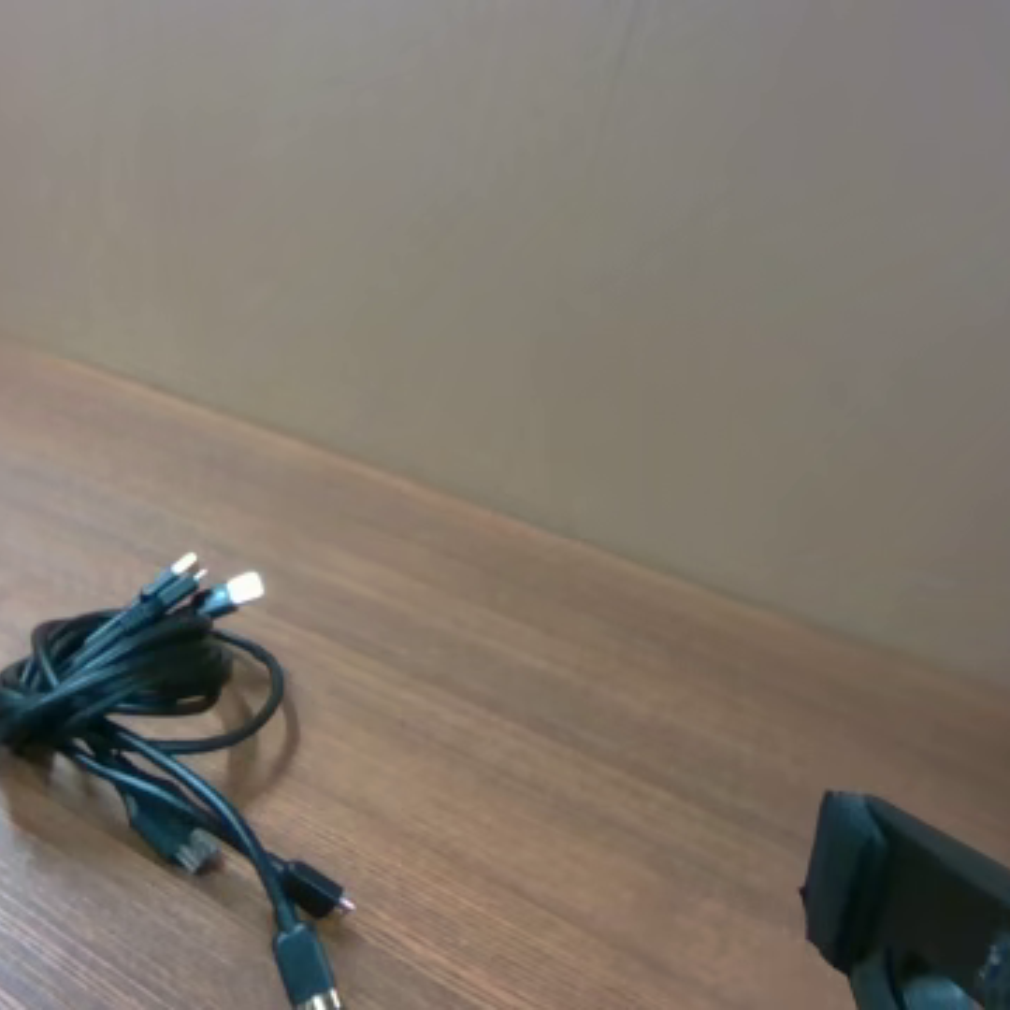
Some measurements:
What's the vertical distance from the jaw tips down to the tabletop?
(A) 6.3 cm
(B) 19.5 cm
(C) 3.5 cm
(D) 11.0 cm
(B)
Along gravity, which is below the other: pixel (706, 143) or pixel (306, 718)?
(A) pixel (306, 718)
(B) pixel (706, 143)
(A)
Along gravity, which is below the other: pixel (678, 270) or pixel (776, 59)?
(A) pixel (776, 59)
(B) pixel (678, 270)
(B)
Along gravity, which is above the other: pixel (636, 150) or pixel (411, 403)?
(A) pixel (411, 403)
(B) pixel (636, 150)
(B)
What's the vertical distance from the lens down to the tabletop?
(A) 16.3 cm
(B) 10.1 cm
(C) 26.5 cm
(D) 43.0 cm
(C)
